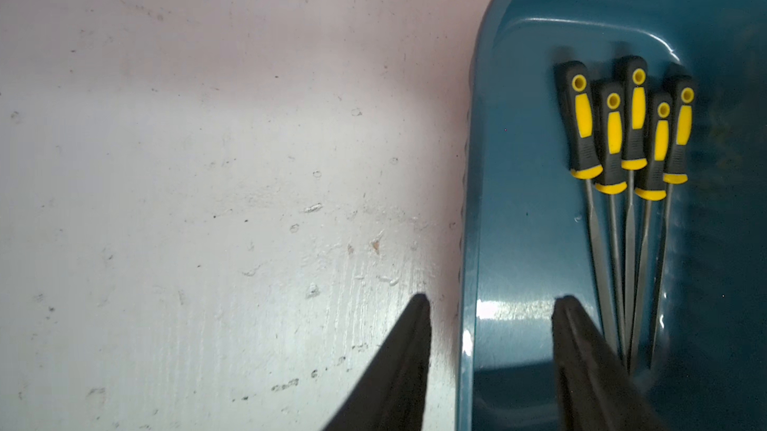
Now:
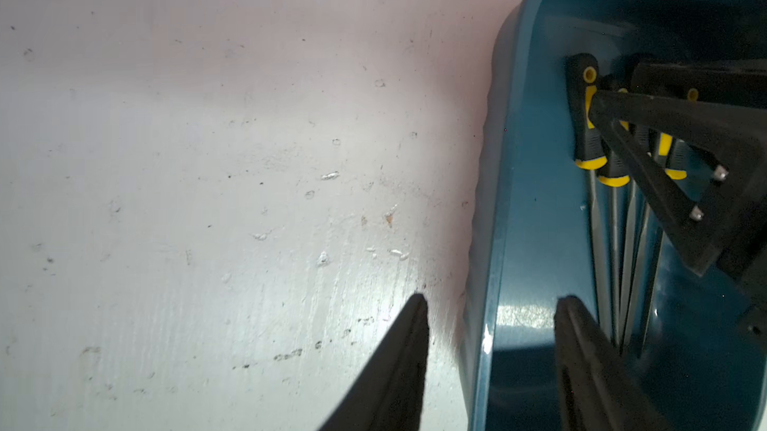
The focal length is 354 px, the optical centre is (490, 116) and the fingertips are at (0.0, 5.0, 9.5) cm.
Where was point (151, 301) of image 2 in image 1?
[149, 341]
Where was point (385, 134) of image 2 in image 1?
[365, 162]
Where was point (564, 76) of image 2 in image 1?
[549, 86]
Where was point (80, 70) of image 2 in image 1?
[64, 127]
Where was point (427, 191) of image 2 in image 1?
[412, 215]
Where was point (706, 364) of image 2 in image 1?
[715, 375]
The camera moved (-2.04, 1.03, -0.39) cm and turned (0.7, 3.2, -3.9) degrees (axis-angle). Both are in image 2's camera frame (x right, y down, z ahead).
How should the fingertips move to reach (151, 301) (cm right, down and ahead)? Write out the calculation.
In image 1: (149, 341)
Lens distortion: small
With the camera's turn undone = (149, 341) rotated by (-0.7, -3.2, 3.9) degrees = (90, 335)
Parallax in x = 90 - 151 = -61 px
Pixels from centre = 90 - 490 = -400 px
Depth = (focal length * move right - pixels from centre * move ahead) / parallax = (354 * (-2.04) - (-400) * (-0.39)) / (-61) = (-722.16 - 156) / (-61) = -878.16 / (-61) = 14.4 cm
Right of the camera ~ -13.9 cm
Down from the camera ~ 7.1 cm
From the fingertips = (right, down, depth) - fingertips = (-13.9, 7.1, 14.4) - (0.0, 5.0, 9.5) = (-13.9, 2.1, 4.9) cm
Would the fingertips close on that exact spot? no
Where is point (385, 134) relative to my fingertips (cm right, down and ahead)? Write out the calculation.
In image 1: (365, 162)
Lens distortion: small
With the camera's turn undone = (365, 162) rotated by (-0.7, -3.2, 3.9) degrees = (339, 158)
Parallax in x = 339 - 385 = -46 px
Pixels from centre = 339 - 490 = -151 px
Depth = (focal length * move right - pixels from centre * move ahead) / parallax = (354 * (-2.04) - (-151) * (-0.39)) / (-46) = (-722.16 - 58.89) / (-46) = -781.05 / (-46) = 17.0 cm
Right of the camera = (x - centre x) * depth / focal length = (385 - 490) * 17.0 / 354 = -5.0 cm
Down from the camera = (y - centre y) * depth / focal length = (134 - 116) * 17.0 / 354 = 0.9 cm
From the fingertips = (right, down, depth) - fingertips = (-5.0, 0.9, 17.0) - (0.0, 5.0, 9.5) = (-5.0, -4.1, 7.5) cm
Would the fingertips close on that exact spot? no
